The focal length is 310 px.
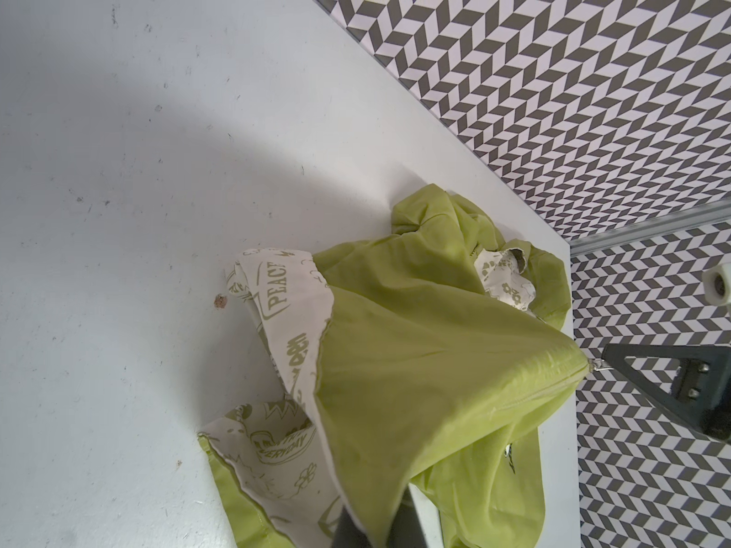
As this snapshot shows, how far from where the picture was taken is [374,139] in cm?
46.4

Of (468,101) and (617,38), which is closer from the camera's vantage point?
(617,38)

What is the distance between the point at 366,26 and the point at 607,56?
0.34 m

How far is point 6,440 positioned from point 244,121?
0.30m

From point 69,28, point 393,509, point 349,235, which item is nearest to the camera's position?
point 393,509

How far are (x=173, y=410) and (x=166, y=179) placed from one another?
18.3 centimetres

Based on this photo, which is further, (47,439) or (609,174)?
(609,174)

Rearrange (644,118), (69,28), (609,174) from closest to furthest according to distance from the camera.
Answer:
(69,28) → (644,118) → (609,174)

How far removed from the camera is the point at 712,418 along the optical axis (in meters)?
0.22

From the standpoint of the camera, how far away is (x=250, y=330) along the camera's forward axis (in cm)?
28.7

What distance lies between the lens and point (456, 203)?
48.8 centimetres

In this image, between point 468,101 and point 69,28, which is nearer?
point 69,28

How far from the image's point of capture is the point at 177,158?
28.1 centimetres

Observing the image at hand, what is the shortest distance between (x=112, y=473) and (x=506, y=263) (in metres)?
0.52

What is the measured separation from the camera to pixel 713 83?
17.95 inches

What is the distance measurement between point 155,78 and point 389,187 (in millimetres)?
290

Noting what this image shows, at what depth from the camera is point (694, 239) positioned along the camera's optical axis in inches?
27.47

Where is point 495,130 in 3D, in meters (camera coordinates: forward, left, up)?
(0.588, -0.243, 0.247)

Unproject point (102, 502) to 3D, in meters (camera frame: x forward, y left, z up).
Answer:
(0.200, 0.182, -0.147)

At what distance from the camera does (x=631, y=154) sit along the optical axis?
0.59 metres

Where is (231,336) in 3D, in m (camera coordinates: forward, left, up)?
(0.275, 0.121, -0.055)

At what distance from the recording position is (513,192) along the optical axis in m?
0.75

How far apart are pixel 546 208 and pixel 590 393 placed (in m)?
0.47
